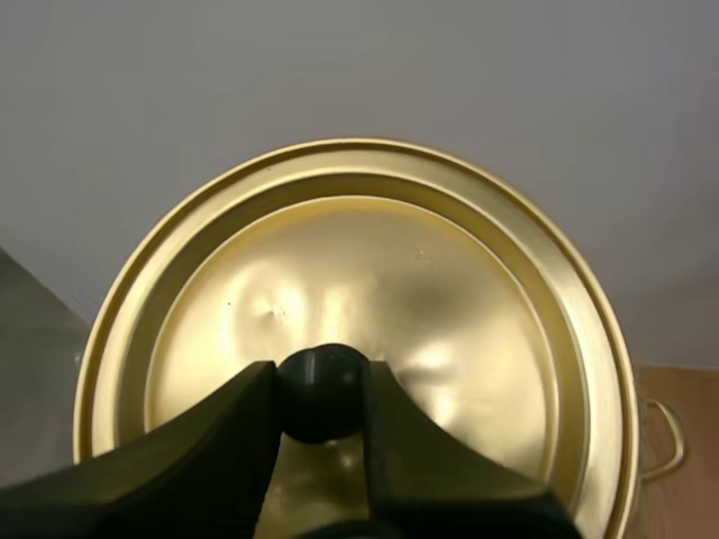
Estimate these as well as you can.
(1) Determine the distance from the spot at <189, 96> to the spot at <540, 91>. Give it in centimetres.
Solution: 18.5 centimetres
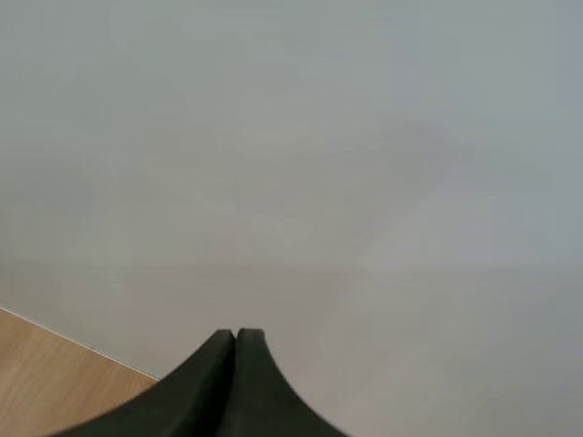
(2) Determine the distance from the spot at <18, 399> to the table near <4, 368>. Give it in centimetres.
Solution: 3.6 centimetres
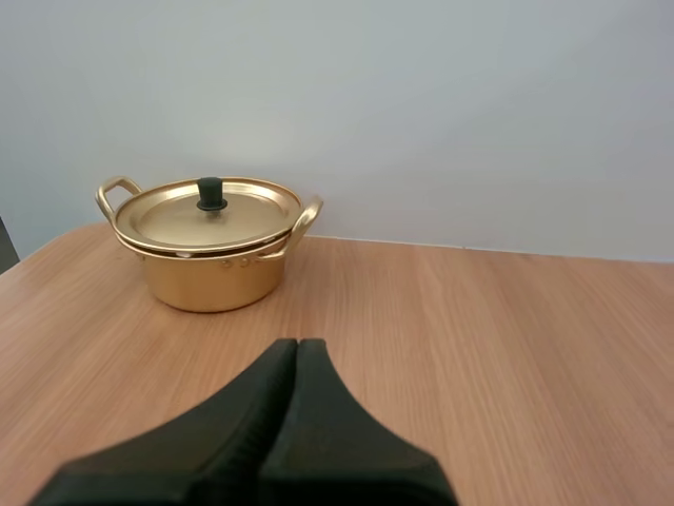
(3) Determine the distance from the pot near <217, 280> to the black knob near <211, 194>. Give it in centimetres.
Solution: 8.5 centimetres
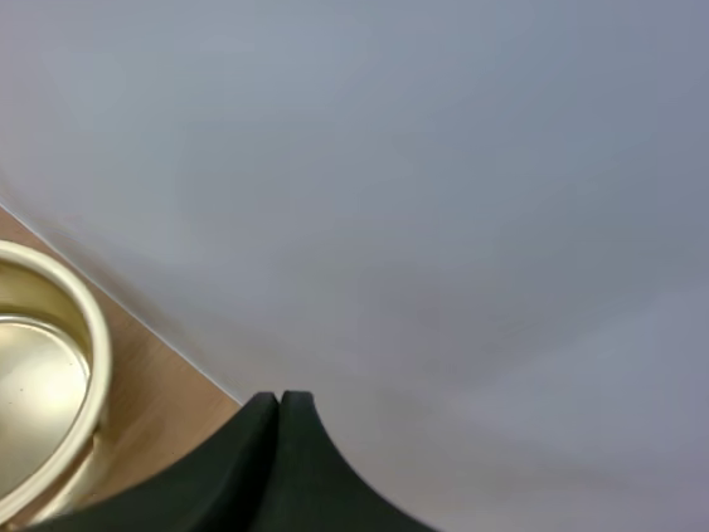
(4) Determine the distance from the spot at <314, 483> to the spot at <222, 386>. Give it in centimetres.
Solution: 28.3 centimetres
